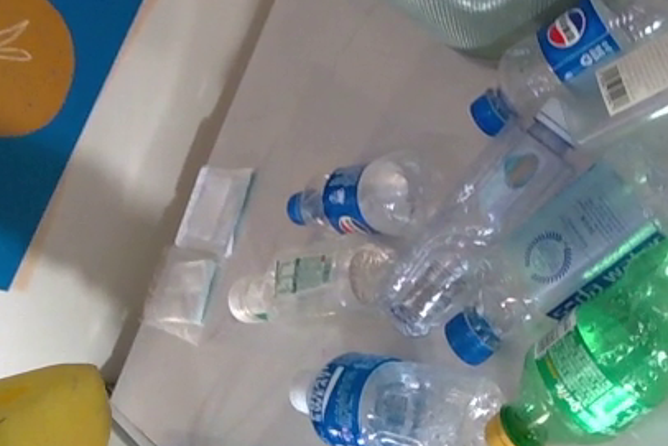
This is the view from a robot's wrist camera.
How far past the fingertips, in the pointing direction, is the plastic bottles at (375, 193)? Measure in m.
0.34 m
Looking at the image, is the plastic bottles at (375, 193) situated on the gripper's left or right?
Left
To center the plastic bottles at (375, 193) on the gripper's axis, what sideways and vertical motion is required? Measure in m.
0.03 m to the left, then 0.16 m down
